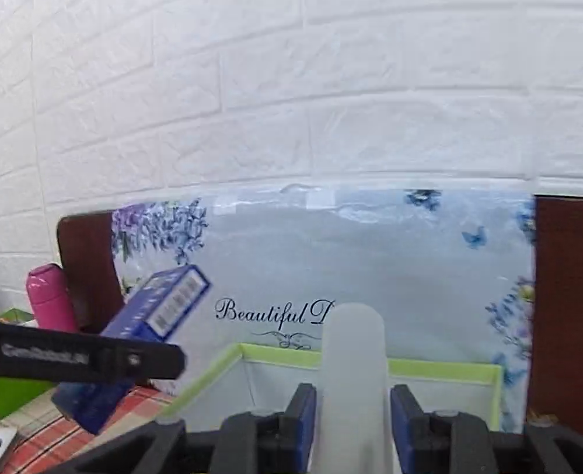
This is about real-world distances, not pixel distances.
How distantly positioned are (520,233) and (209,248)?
0.31m

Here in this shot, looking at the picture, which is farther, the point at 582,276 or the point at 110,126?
the point at 110,126

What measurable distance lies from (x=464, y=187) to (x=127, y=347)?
304mm

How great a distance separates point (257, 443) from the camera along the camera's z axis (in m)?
0.08

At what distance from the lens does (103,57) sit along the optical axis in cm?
52.3

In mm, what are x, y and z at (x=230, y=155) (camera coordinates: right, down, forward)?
(-66, -88, 462)

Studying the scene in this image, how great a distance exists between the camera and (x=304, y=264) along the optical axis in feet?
1.38

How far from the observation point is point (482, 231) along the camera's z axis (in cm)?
33.6

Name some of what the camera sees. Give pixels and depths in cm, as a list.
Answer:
- blue box (156,320): 22.6 cm
- translucent white plastic tube (353,377): 13.3 cm

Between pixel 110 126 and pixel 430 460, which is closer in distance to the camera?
pixel 430 460

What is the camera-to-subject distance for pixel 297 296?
0.43 meters

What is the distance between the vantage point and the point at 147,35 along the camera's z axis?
481mm

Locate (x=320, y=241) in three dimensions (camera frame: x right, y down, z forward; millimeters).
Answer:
(27, 5, 408)

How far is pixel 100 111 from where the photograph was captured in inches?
21.42

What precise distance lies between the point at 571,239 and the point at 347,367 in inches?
10.67

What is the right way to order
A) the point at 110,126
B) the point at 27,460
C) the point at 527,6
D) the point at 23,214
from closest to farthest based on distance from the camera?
the point at 527,6
the point at 27,460
the point at 110,126
the point at 23,214

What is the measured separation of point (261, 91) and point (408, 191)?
18.3 centimetres

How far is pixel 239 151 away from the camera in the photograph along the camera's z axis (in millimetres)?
456
